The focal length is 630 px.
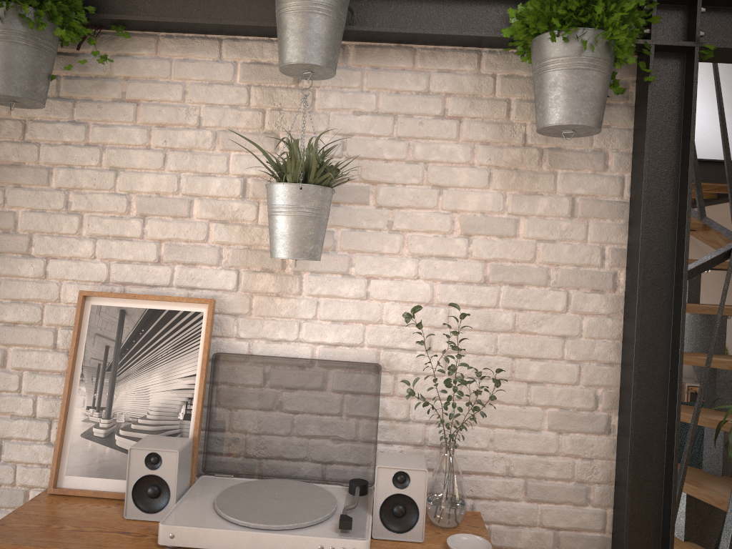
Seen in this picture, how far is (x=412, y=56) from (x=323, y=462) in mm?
1256

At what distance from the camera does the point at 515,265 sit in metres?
1.91

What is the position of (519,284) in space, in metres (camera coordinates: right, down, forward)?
(0.46, 0.11, 1.91)

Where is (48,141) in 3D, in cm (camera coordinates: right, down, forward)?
(-99, -33, 198)

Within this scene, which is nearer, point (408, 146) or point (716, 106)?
point (408, 146)

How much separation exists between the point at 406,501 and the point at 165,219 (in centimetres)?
108

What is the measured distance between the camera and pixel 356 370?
191 centimetres

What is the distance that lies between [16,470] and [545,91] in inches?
75.9

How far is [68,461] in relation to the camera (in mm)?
1827

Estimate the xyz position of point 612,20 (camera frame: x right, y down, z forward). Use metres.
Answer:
(0.62, -0.57, 1.60)

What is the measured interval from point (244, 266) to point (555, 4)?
3.72 ft

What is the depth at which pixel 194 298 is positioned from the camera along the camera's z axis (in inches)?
74.4

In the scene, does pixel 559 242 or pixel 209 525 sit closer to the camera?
pixel 209 525

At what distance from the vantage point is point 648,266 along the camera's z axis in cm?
185

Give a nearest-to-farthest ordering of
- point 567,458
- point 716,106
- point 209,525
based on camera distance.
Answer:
point 209,525, point 567,458, point 716,106

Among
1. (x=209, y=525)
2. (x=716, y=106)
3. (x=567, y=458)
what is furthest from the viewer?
(x=716, y=106)

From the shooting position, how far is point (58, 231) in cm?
197

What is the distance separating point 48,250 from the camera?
1966 mm

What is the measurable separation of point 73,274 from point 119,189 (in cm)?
30

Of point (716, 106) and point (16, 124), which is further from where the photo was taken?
point (716, 106)

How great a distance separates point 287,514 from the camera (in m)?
1.59

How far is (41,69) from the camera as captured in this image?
178 cm

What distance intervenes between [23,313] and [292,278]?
2.76 ft
